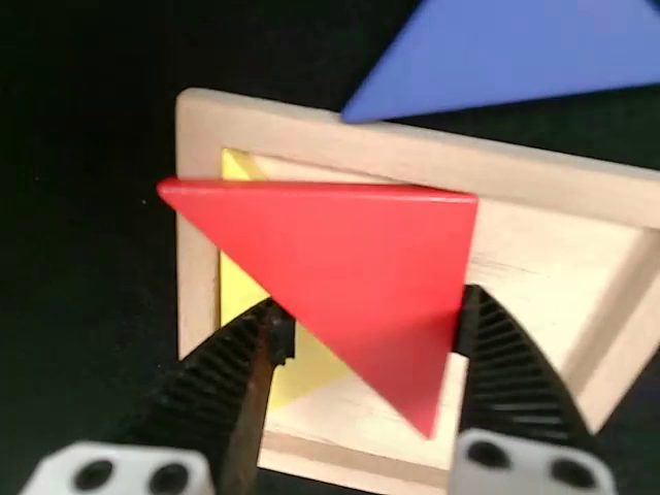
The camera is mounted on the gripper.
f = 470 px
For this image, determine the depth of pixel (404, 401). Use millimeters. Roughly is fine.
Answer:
141
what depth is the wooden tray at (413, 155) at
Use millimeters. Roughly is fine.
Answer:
100
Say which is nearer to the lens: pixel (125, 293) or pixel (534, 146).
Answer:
pixel (534, 146)
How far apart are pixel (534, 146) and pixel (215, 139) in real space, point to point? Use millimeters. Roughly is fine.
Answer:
69
